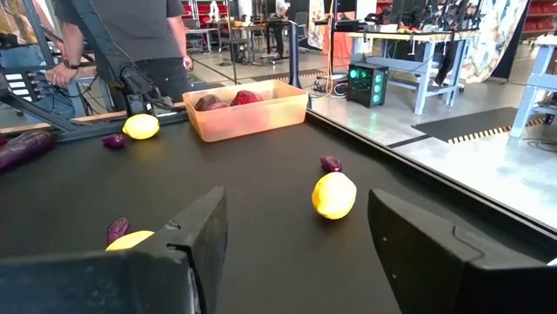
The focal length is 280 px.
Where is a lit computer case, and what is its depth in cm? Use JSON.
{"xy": [370, 83], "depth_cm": 349.5}
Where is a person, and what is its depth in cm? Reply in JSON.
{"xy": [140, 39], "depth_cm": 115.6}
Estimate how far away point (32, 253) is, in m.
0.313
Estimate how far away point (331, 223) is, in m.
0.336
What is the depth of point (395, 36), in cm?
306.2
